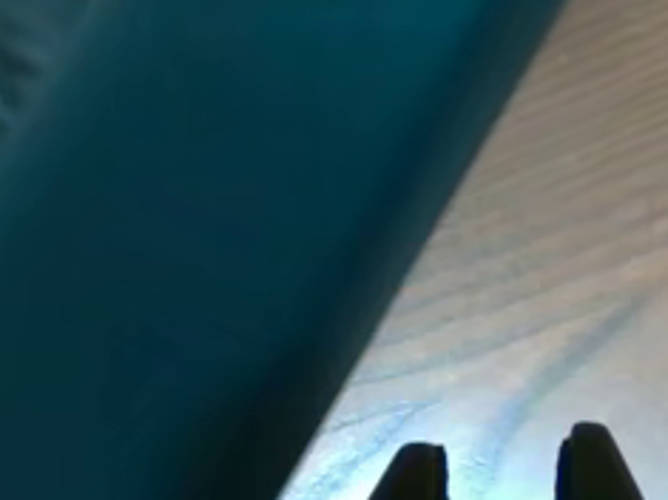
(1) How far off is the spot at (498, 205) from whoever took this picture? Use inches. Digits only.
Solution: 12.1
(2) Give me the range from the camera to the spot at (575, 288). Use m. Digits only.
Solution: 0.308
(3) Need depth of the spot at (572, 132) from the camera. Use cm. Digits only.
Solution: 30.7
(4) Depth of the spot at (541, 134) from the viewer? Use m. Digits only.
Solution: 0.307
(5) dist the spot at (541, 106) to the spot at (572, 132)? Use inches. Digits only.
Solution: 0.5
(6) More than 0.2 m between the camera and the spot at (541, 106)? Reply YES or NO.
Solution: YES
